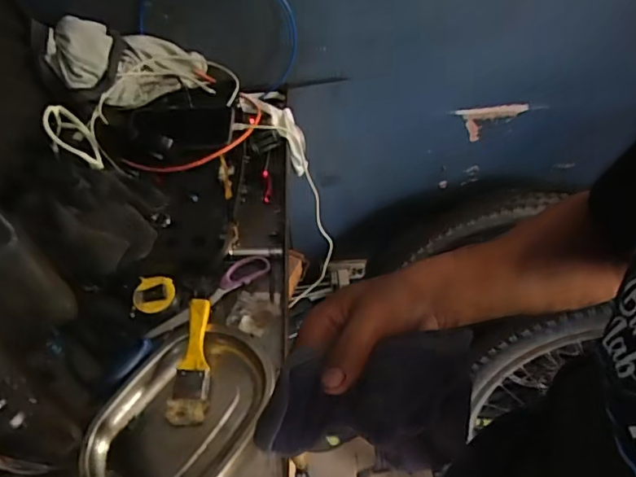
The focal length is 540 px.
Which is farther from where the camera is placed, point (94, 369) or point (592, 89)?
point (592, 89)

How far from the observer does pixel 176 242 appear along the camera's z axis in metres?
0.704

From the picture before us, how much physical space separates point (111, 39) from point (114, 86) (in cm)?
6.9

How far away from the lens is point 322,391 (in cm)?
33.6

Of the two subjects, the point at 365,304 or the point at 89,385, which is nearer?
the point at 365,304

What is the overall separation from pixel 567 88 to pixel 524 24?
143 mm

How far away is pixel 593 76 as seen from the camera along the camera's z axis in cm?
99.0

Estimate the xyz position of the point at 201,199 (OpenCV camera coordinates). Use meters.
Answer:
(-0.157, -0.053, 0.730)

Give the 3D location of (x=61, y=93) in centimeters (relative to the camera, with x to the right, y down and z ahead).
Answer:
(-37.6, -21.3, 79.6)

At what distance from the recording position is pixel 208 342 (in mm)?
644

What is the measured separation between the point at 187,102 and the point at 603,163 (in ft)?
2.730

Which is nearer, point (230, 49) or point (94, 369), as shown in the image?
point (94, 369)

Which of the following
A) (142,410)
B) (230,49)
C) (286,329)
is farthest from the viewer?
(230,49)

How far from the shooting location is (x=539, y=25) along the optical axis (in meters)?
1.014

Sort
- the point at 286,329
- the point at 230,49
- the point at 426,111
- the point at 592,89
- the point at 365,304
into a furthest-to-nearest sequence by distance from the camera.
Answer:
the point at 426,111, the point at 592,89, the point at 230,49, the point at 286,329, the point at 365,304

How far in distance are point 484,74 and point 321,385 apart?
90.9 centimetres

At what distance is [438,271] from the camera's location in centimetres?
40.7

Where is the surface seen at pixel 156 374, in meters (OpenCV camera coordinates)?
(-0.187, 0.158, 0.631)

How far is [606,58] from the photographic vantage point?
0.974m

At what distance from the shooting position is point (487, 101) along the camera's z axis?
1.134 metres

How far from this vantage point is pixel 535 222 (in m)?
0.457

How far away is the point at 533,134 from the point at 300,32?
1.636 feet

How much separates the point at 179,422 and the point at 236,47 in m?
0.597
